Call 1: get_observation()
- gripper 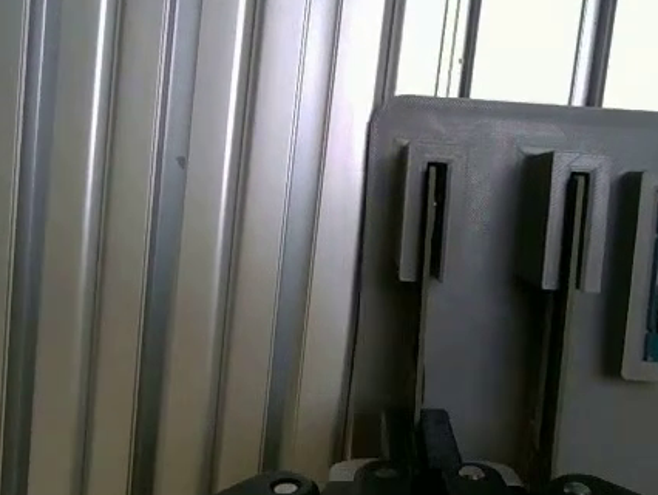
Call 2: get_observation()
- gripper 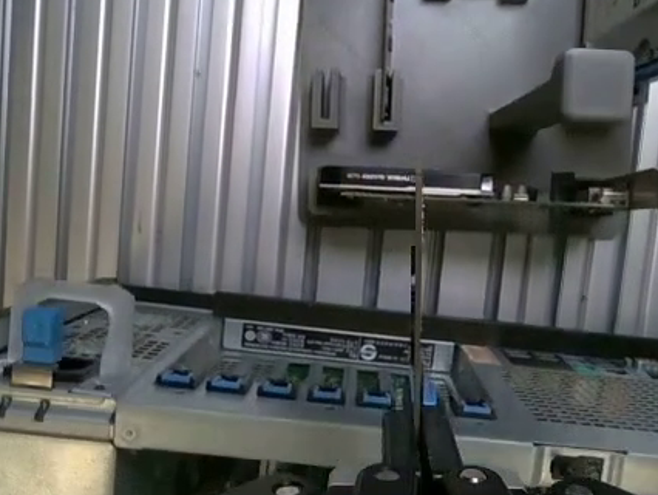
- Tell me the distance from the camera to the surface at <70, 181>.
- 39.2 centimetres
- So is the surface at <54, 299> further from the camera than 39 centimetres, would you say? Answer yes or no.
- no
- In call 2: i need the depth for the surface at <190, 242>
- 39.2 centimetres
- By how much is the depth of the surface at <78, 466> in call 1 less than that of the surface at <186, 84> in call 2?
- 19.3 centimetres
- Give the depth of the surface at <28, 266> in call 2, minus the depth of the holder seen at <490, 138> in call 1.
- 22.4 centimetres
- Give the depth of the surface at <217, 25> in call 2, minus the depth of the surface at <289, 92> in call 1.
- 20.2 centimetres
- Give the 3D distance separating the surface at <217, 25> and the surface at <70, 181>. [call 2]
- 13.4 centimetres
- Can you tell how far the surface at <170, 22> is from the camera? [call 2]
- 38.2 centimetres
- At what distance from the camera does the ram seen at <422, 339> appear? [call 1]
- 16.9 centimetres
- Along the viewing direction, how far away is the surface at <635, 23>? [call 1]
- 17.3 centimetres
